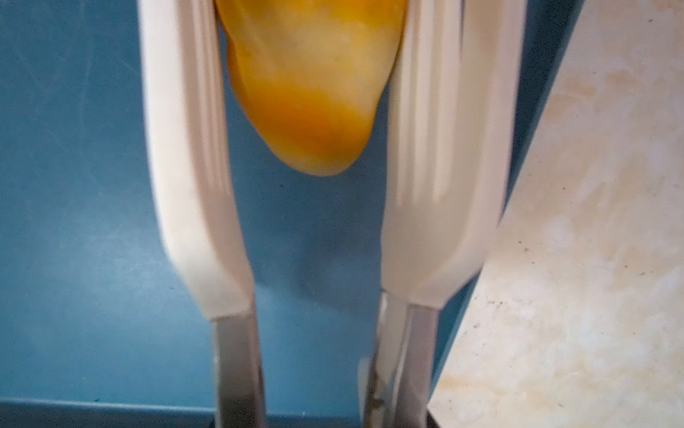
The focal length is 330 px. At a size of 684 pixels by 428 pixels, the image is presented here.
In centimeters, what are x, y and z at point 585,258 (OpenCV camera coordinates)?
(11.4, 2.0, 16.4)

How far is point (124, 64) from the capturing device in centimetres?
9.2

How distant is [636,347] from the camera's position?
19.2 centimetres

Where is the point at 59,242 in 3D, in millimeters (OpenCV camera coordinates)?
(-95, 9, 102)

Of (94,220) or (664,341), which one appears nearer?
(94,220)

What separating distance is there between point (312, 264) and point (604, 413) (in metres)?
0.203

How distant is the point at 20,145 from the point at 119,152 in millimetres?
28

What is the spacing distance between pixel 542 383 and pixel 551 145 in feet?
0.397

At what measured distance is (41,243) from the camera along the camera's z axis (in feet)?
0.332

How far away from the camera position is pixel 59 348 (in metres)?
0.114

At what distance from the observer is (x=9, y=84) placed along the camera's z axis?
87 mm

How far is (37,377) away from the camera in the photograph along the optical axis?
0.115 metres

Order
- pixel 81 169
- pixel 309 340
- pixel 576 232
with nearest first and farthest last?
pixel 81 169, pixel 309 340, pixel 576 232

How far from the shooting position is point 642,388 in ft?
0.671

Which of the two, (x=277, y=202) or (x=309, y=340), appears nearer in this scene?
(x=277, y=202)

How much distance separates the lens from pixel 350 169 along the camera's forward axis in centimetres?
11.8

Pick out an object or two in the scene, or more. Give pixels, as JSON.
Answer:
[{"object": "yellow croissant", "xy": [312, 60]}]
